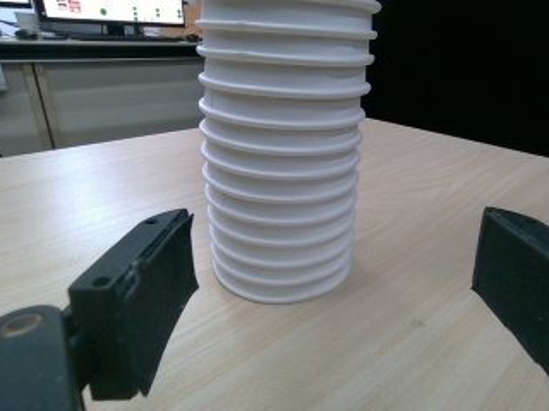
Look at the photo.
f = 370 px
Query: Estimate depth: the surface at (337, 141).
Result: 178mm
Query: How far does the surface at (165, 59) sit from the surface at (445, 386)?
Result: 1716mm
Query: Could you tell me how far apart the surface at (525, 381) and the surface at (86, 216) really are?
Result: 305mm
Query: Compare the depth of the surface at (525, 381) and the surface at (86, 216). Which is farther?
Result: The surface at (86, 216)
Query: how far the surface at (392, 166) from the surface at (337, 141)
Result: 252mm
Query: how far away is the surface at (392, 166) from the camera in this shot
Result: 409mm
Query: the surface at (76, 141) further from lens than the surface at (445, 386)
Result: Yes
